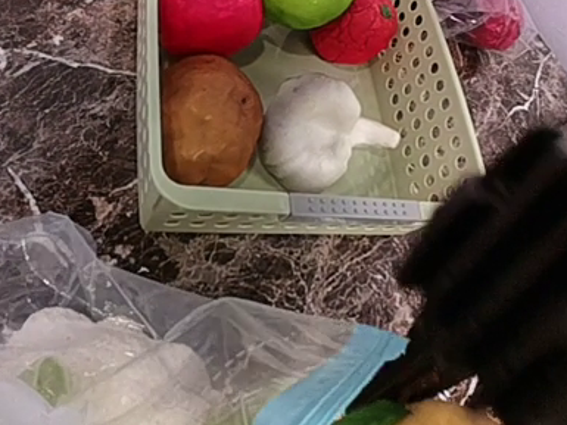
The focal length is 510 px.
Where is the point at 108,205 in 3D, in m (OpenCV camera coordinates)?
(-0.102, -0.005, 0.283)

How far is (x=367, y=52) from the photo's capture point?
0.365 metres

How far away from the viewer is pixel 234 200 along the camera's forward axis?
22.4cm

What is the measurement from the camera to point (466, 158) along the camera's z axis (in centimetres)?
31.6

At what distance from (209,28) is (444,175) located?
0.181 meters

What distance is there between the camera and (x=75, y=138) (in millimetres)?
287

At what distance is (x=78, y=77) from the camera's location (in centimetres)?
30.2

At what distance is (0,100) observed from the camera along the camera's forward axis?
274 mm

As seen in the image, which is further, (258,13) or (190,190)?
(258,13)

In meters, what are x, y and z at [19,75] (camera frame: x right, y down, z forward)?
(-0.167, -0.090, 0.285)

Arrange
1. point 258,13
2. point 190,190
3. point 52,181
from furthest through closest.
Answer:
point 258,13 > point 52,181 > point 190,190

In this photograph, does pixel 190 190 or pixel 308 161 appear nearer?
pixel 190 190

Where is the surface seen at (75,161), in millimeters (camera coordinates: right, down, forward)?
(-123, -32, 283)

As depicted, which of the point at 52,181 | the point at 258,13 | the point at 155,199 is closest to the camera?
the point at 155,199

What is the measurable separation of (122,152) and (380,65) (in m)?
0.219

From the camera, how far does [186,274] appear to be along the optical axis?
0.950ft

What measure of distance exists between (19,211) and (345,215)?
0.180 meters

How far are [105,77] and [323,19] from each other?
148 millimetres

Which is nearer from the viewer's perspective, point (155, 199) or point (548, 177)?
point (548, 177)

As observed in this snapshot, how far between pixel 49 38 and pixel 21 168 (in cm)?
9.8

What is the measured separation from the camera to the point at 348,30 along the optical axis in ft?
1.145

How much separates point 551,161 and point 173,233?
26.9 cm

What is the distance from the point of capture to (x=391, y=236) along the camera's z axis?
0.363m
